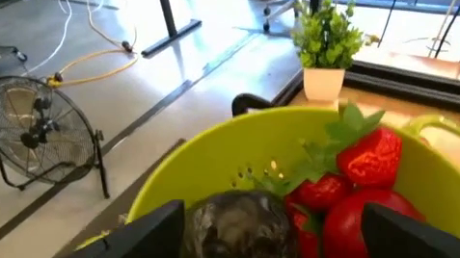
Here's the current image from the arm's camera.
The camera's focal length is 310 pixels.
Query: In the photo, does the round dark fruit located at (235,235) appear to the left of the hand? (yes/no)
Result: Yes.
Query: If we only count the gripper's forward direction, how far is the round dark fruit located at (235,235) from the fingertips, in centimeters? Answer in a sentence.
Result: To be level with the round dark fruit located at (235,235), the gripper must still advance 0.8 cm.
